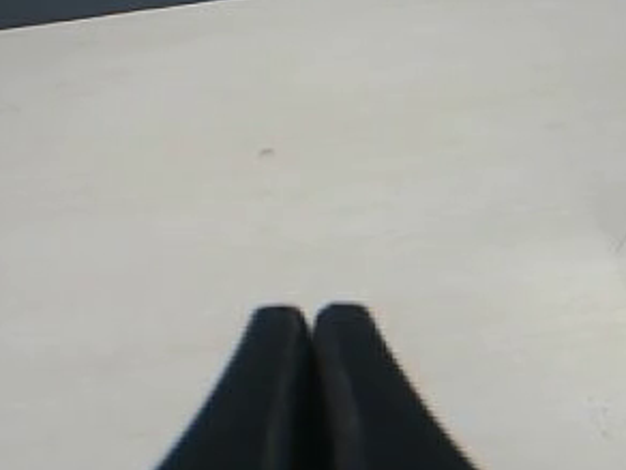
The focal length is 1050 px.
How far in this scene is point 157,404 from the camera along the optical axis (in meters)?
0.410

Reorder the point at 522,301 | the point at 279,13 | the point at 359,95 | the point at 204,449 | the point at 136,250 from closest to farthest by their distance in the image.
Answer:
the point at 204,449
the point at 522,301
the point at 136,250
the point at 359,95
the point at 279,13

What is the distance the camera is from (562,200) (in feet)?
1.580

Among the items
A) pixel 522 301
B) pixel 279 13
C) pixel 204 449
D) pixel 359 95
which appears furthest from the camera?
pixel 279 13

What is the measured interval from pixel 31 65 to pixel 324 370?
23.85 inches

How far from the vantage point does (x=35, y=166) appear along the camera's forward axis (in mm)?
564

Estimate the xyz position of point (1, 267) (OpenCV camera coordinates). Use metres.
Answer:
(-0.145, 0.015, 0.494)

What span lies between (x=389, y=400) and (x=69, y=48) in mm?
623

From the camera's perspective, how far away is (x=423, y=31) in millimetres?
636

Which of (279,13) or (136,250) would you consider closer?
(136,250)

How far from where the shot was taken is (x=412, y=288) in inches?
17.50

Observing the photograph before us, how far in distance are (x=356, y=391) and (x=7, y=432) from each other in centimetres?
33.7

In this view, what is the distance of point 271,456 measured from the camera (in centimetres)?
8.8

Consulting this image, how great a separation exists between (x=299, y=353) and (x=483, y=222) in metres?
0.379

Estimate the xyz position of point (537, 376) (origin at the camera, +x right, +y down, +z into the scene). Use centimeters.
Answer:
(8.2, 5.1, 39.7)

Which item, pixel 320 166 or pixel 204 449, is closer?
pixel 204 449

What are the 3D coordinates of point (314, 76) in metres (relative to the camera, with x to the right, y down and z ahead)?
(0.001, -0.092, 0.606)

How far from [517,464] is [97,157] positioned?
29.4 centimetres

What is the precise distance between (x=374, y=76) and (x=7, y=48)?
26.0 cm

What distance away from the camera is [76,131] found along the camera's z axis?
0.588 metres

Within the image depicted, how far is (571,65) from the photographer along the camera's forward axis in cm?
58.3

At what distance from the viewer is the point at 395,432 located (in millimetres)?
90
